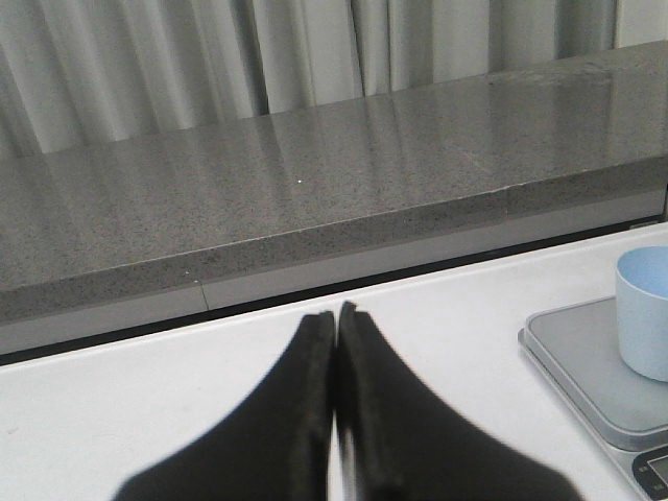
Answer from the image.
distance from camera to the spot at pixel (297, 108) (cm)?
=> 117.3 centimeters.
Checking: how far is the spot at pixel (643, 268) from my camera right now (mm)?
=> 395 millimeters.
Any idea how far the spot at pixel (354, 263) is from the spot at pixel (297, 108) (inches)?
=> 25.6 inches.
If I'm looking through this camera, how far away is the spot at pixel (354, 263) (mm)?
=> 614 millimeters.
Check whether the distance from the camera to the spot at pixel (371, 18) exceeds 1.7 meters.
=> No.
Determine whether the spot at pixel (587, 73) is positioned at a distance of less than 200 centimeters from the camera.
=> Yes.
